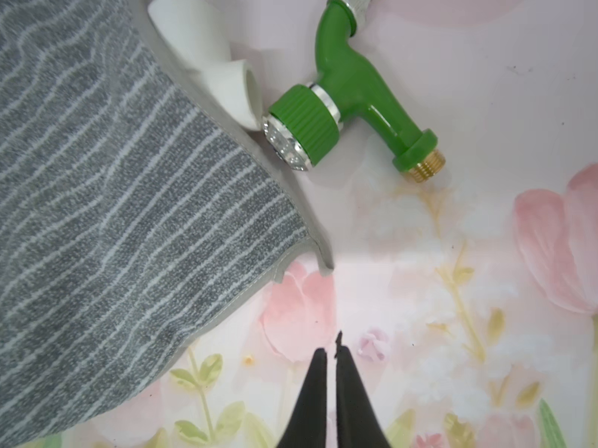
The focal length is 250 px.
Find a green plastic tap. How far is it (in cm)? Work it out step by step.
Position in the image: (348, 92)
Edges: (270, 142), (387, 85)
Span in pixels = √((387 - 270)² + (142 - 85)²) = 130 px
True span ≈ 7.2 cm
Depth = focal length × true span / span in pixels = 250 × 7.2 / 130 = 13.8 cm
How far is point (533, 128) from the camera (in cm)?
16.6
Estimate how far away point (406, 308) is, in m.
0.18
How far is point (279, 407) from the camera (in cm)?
18.2
